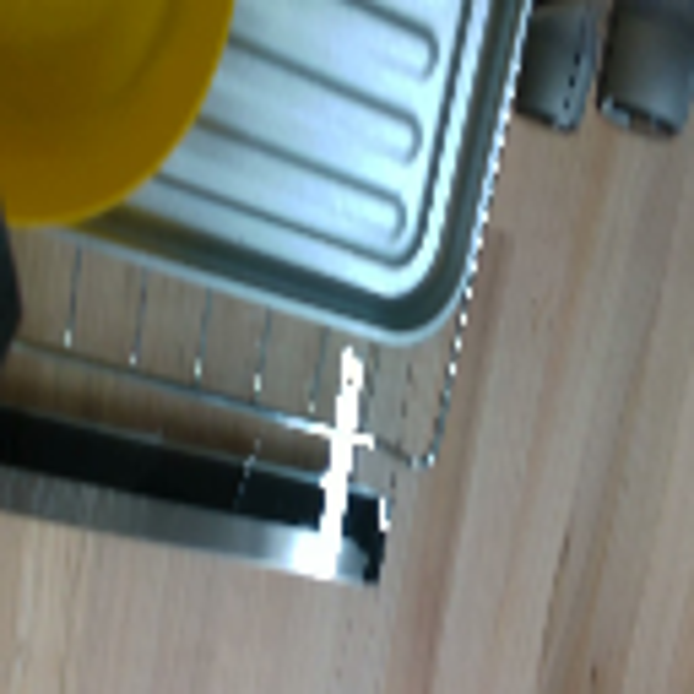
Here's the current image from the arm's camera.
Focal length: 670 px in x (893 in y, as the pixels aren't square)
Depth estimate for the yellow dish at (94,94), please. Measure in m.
0.215m
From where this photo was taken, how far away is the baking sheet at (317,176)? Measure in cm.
23.8cm
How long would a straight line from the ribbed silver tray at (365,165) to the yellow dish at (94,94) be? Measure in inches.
3.6in
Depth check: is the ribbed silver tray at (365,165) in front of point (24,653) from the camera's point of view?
yes
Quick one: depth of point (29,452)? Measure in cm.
32.4cm
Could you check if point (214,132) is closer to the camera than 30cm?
yes
